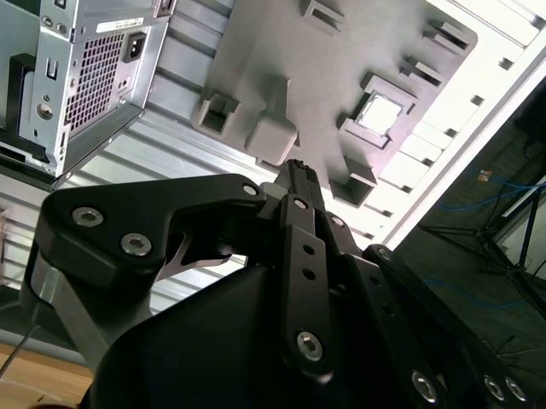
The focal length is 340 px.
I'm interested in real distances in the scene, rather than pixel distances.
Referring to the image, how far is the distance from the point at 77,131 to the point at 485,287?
6.153 ft

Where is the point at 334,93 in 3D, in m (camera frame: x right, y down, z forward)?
(0.065, -0.112, 0.345)

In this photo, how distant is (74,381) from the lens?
2.849 ft

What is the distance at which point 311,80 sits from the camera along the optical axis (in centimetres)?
33.9

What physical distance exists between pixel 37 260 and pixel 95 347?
0.025 m

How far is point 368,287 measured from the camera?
0.089 metres

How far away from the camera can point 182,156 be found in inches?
15.60

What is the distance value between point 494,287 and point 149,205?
1.948 metres

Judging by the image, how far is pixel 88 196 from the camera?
7.9 cm

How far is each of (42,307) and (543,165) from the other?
1.640m

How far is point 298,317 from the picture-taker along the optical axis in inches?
2.77

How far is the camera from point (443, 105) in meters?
0.353

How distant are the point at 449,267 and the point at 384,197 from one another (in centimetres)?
135.6

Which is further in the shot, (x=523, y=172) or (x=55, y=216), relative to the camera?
(x=523, y=172)

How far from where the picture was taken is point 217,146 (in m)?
0.388

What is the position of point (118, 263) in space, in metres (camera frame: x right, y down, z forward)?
(-0.031, 0.012, 0.068)

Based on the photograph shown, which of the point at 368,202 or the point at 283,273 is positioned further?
the point at 368,202

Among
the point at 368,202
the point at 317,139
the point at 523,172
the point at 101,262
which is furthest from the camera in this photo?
the point at 523,172

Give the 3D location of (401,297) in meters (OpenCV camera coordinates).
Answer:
(0.041, 0.030, 0.106)

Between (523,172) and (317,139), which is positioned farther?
(523,172)

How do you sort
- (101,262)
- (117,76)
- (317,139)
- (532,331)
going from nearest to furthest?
(101,262) → (117,76) → (317,139) → (532,331)

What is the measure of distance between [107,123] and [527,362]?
254.1 cm

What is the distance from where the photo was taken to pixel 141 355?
0.056 metres
